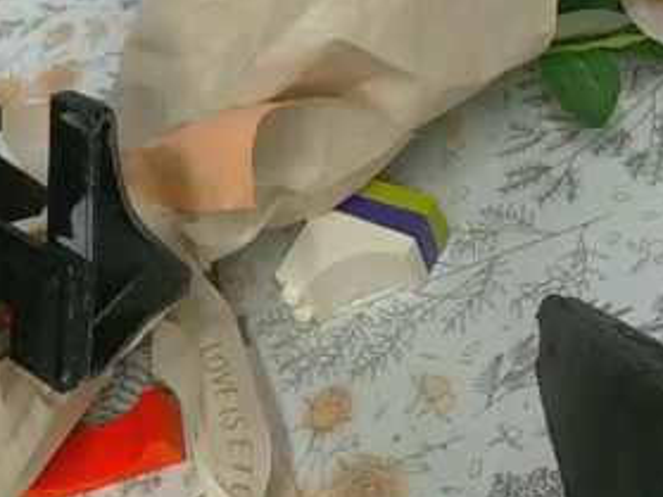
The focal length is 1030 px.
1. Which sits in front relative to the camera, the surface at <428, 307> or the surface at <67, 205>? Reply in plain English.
Going with the surface at <67, 205>.
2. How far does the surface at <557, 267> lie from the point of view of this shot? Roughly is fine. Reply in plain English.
About 44 centimetres from the camera.
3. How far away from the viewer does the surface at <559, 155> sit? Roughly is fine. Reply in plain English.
47 centimetres, roughly.
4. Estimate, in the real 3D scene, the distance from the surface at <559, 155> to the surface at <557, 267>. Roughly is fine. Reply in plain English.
Estimated: 6 centimetres.
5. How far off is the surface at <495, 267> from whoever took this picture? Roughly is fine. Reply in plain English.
45 centimetres or so.
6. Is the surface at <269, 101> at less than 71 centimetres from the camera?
Yes
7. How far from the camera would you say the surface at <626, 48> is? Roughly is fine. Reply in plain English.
About 44 centimetres.
